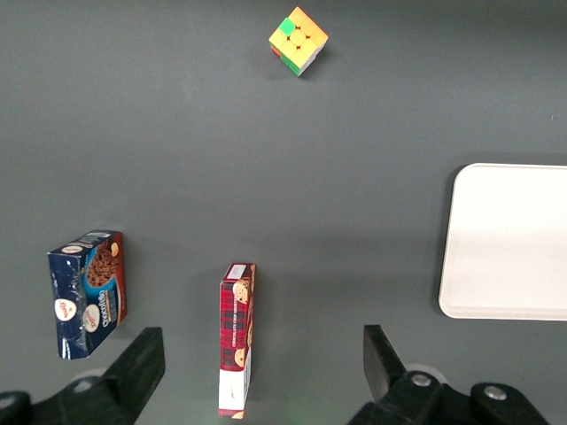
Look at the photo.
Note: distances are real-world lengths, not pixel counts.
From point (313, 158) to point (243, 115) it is 128 millimeters.
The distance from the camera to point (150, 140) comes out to 536 millimeters.
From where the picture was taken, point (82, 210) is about 558 millimeters away.
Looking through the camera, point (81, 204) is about 556 millimeters away.
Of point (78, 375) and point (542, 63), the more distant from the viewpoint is point (78, 375).
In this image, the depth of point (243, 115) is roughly 529 millimeters.
